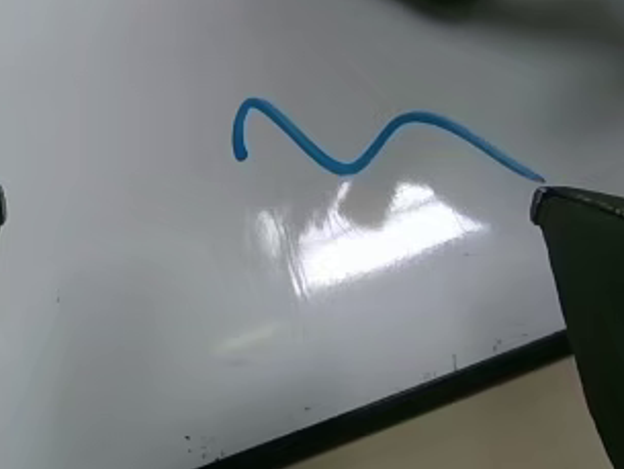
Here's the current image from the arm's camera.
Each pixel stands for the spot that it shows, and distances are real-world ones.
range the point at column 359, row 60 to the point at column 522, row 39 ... 4 centimeters
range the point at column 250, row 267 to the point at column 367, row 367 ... 3 centimeters
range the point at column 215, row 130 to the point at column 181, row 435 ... 6 centimeters
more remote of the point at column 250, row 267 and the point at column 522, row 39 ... the point at column 522, row 39
